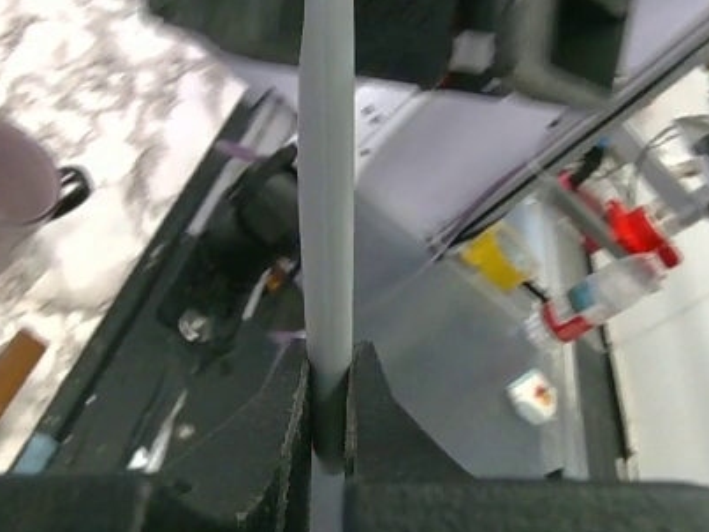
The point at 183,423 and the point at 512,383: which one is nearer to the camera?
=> point at 183,423
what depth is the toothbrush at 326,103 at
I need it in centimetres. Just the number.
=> 10.5
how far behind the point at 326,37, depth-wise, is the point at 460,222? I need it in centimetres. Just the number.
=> 81.6
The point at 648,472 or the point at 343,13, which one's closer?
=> point at 343,13
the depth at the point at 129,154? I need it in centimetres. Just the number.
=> 65.8
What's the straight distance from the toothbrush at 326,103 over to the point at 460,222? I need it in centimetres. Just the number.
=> 82.5
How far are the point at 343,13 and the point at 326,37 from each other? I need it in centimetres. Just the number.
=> 0.4
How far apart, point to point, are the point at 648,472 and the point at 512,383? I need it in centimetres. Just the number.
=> 210.7
